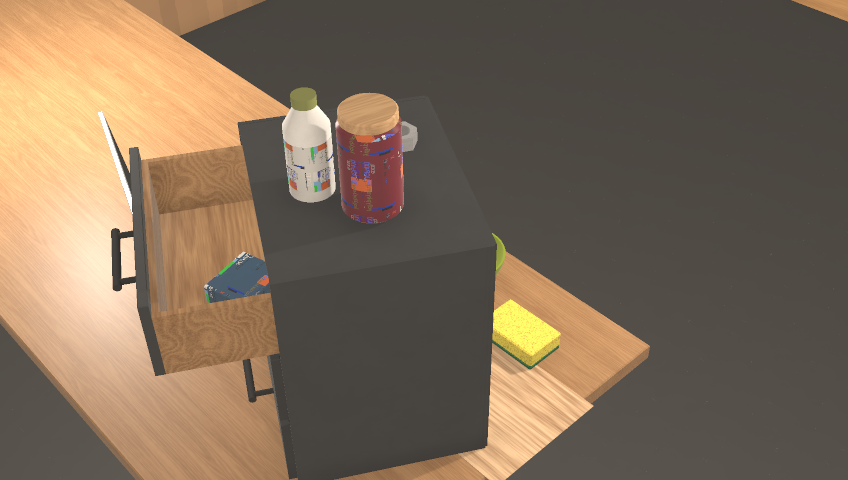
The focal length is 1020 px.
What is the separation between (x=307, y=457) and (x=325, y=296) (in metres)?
0.282

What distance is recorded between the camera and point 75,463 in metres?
2.446

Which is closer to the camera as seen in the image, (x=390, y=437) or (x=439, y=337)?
(x=439, y=337)

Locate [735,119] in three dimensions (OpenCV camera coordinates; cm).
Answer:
(107.4, -41.5, 353.0)

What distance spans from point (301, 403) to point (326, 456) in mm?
115

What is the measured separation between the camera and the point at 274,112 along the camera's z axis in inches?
81.07

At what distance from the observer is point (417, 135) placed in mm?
1347

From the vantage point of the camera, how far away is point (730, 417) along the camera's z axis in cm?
253.3

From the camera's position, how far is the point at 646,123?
3.516m

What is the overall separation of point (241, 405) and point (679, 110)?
249.2cm

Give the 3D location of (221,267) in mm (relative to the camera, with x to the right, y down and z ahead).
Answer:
(-263, 36, 1329)

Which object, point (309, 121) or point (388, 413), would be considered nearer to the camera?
point (309, 121)

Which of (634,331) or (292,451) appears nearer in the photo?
(292,451)

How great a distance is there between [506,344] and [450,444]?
0.210 metres

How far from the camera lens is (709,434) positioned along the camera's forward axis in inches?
98.16

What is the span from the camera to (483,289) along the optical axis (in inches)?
47.88

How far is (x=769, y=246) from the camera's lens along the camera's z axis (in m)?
3.021

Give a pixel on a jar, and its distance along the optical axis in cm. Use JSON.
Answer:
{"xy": [370, 157], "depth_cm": 113.9}
